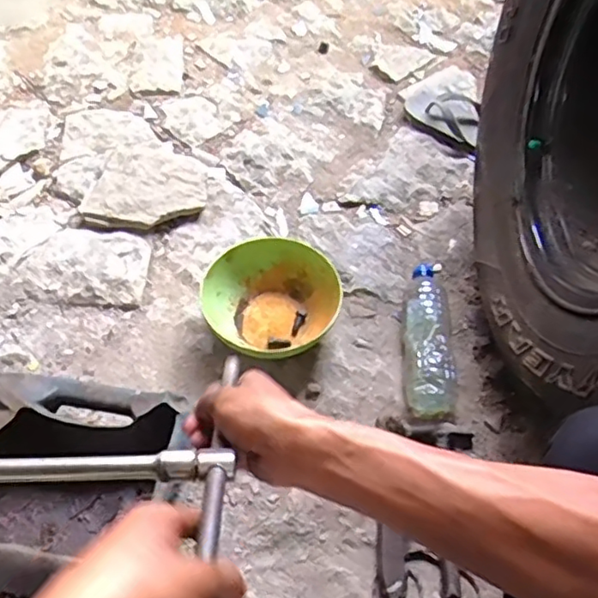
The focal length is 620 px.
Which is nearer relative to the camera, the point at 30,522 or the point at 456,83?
the point at 30,522

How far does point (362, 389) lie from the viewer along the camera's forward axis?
0.853 m

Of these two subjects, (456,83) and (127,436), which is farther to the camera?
(456,83)

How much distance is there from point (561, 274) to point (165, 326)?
53.5 centimetres

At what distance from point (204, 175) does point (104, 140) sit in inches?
7.85

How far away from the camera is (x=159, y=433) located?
2.426ft

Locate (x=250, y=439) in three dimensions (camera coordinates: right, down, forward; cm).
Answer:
(-3.4, 9.9, 43.5)

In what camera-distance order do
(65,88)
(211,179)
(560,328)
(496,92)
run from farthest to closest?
(65,88) → (211,179) → (496,92) → (560,328)

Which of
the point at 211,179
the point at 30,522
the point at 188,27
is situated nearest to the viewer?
the point at 30,522

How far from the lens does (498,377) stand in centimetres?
85.2

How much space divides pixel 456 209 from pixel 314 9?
0.618 m

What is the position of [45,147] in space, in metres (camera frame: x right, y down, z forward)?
(-0.444, -0.267, 1.092)

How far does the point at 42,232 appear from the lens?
0.974 metres

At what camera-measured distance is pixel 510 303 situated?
0.764 meters

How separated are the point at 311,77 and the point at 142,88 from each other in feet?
1.082

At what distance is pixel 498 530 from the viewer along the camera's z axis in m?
0.357

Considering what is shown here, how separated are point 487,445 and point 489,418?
4.2cm

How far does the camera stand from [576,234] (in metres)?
0.737

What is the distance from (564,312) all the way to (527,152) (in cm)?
23.7

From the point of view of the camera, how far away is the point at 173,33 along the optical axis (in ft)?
4.253

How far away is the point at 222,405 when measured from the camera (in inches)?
17.69

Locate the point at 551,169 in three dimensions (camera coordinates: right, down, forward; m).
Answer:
(0.316, -0.162, 0.777)

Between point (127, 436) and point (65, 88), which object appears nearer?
point (127, 436)
